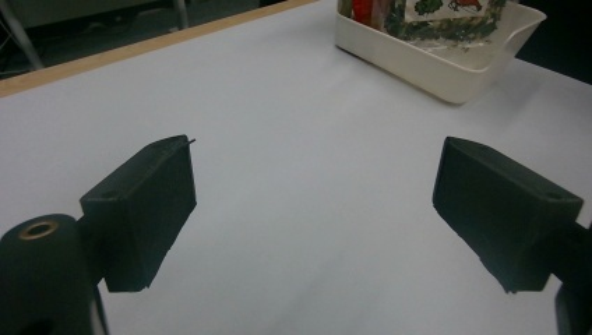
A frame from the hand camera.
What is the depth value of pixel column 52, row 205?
23.0 centimetres
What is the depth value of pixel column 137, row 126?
30.0 centimetres
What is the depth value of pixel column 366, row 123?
33.6 centimetres
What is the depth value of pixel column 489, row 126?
35.4 centimetres
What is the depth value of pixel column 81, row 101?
32.1 centimetres
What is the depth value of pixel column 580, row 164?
32.0 centimetres
